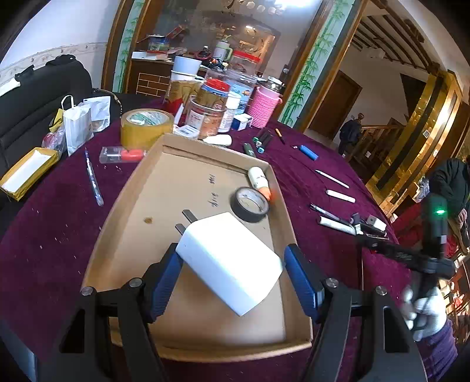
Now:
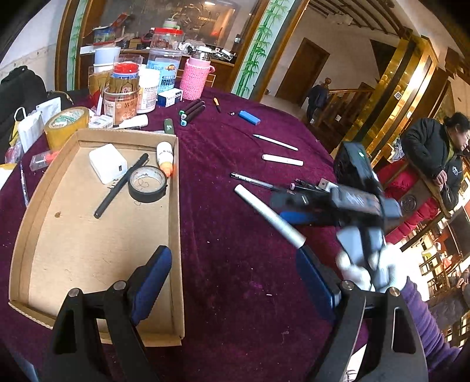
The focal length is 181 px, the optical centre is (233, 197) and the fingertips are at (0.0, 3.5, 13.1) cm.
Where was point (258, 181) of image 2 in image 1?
[329, 213]
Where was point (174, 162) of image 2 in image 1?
[272, 188]
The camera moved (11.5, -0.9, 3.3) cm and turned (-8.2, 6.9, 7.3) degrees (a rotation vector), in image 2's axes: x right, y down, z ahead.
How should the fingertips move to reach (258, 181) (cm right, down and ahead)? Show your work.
Same point in image 1: (329, 213)
Lens distortion: too large to triangulate
Depth by eye ≈ 33.4 cm
Right of the camera = (x − centre x) × depth ÷ focal length = (258 − 233) × 33.4 ÷ 181 = 4.6 cm
Down from the camera = (y − centre y) × depth ÷ focal length = (181 − 197) × 33.4 ÷ 181 = -3.0 cm
From the fingertips = (right, down, depth) − fingertips = (4.6, -3.0, 33.4) − (0.0, 3.5, 13.1) = (4.6, -6.5, 20.3) cm
Between the fingers? no
